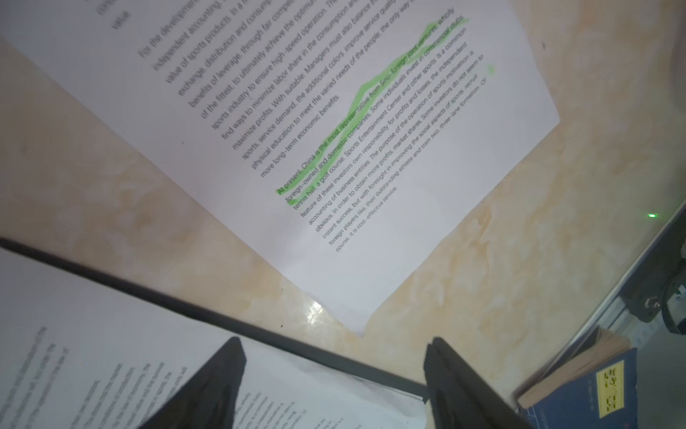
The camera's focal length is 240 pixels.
**Question:** How far ahead of the fingertips, in the direction they point, is the yellow label @ column 611, row 389, in centimetres? Digits only.
**Answer:** 9.2

**Question:** In which lateral direction, left or right, does the yellow label @ column 611, row 389 sit relative to the gripper?
**Answer:** right

**Question:** Estimate the straight-line distance from the gripper tips to the files @ column 371, row 148. Report lengths in centimetres. Digits only.
**Answer:** 10.4

